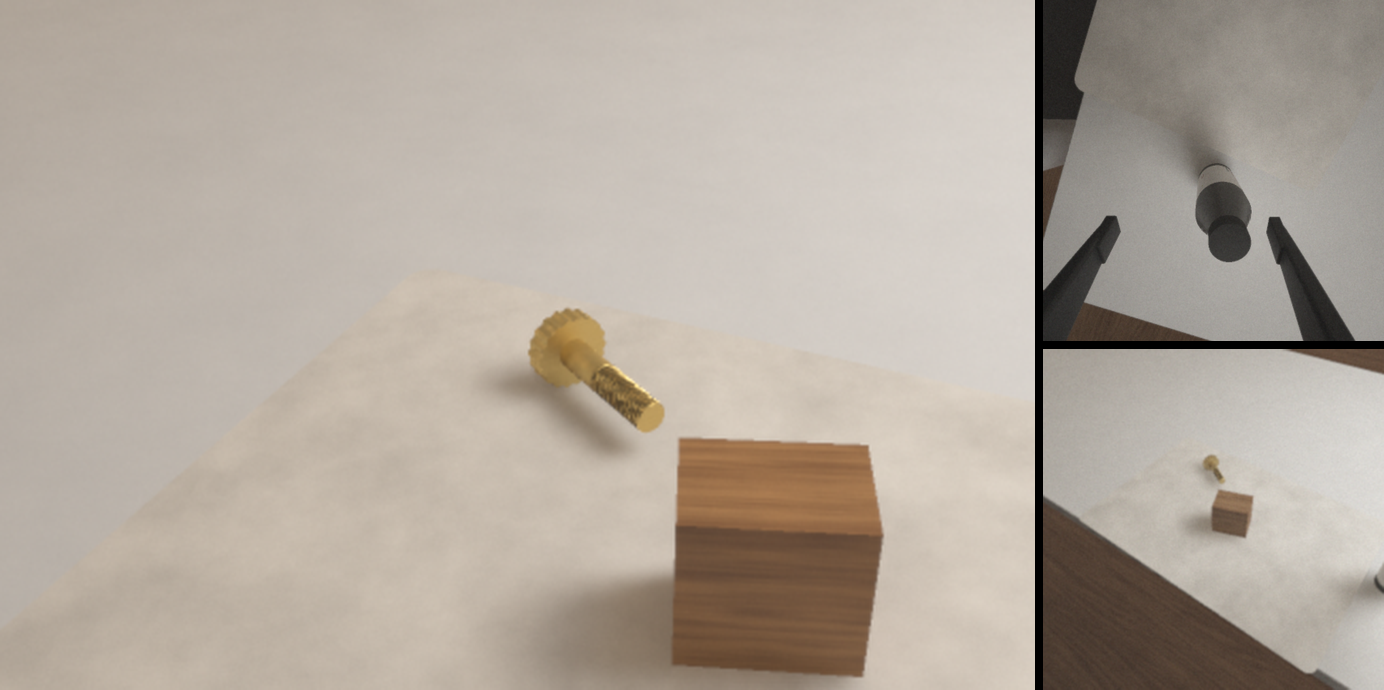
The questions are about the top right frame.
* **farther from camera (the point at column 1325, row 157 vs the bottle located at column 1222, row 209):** point at column 1325, row 157
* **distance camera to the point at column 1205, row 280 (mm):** 332
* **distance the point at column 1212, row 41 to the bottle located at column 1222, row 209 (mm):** 213
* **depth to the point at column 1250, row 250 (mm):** 323
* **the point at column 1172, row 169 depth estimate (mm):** 287
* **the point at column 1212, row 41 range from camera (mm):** 252
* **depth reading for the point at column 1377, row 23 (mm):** 257
